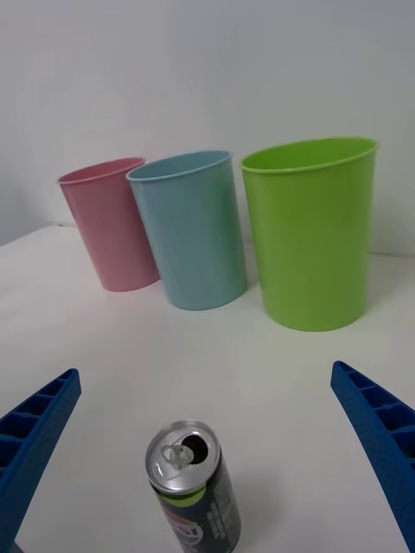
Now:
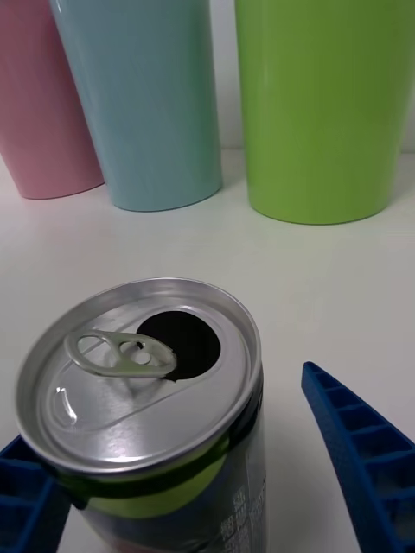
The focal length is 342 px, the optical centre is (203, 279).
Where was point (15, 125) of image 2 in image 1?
[102, 246]
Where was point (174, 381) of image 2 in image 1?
[192, 464]
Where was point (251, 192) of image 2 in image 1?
[264, 300]
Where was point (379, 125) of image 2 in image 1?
[343, 271]
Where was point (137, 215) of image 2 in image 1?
[185, 312]
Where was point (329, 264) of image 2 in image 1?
[309, 366]
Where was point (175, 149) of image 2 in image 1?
[211, 270]
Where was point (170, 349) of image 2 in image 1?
[192, 451]
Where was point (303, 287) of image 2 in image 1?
[288, 384]
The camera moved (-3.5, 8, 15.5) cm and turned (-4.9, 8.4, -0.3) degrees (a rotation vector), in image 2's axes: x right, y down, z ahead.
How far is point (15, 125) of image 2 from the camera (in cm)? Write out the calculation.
Same point in image 1: (102, 246)
Lens distortion: too large to triangulate
Depth ≈ 42.0 cm
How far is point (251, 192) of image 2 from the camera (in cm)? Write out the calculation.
Same point in image 1: (264, 300)
Lens distortion: small
With the camera's turn undone = (264, 300) rotated by (4.9, -8.4, 0.3) degrees = (213, 271)
Shift in y = 271 - 192 = 79 px
Pixels from centre = 271 - 279 = -8 px
Depth = (focal length * move down - pixels from centre * move ahead) / shift = (342 * 8 - (-8) * 15.5) / 79 = (2736 - (-124)) / 79 = 2860 / 79 = 36.2 cm
